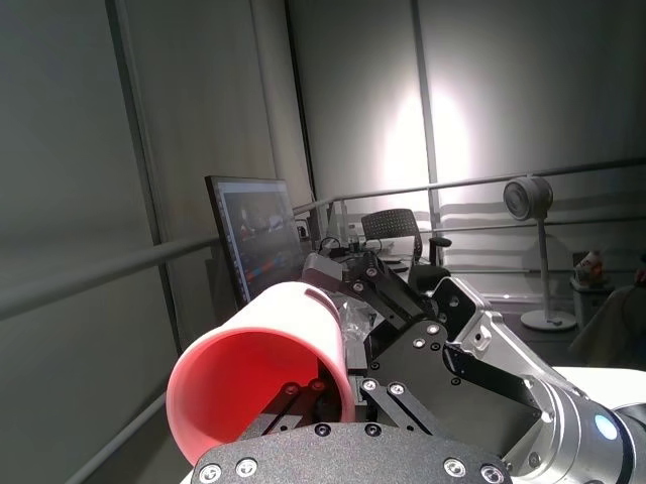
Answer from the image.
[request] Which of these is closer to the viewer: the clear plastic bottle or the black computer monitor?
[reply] The black computer monitor.
